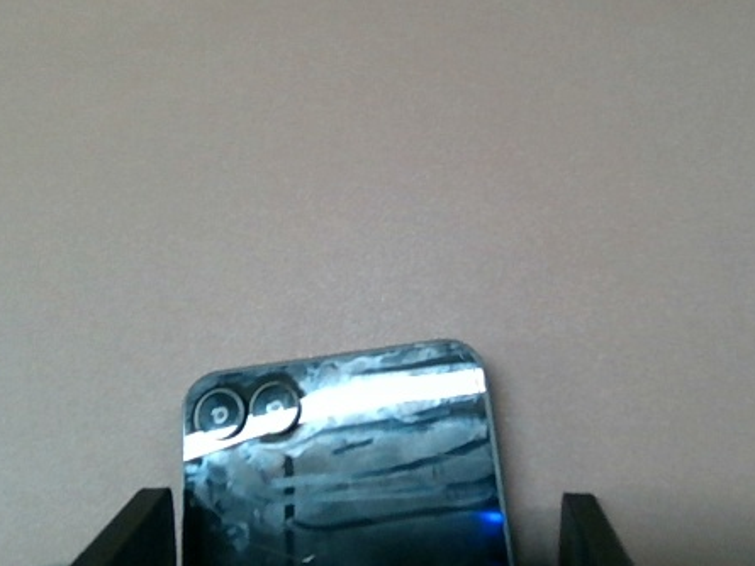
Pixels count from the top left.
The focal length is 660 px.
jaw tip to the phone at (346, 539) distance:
21 millimeters.
